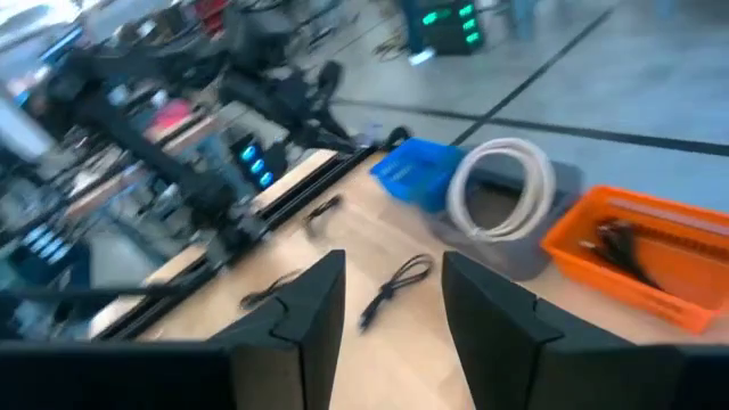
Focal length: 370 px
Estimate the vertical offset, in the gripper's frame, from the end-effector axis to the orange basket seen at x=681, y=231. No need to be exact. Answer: 11 cm down
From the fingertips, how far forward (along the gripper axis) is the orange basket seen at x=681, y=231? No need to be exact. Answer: 25 cm
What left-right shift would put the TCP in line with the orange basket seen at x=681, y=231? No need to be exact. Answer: 32 cm right
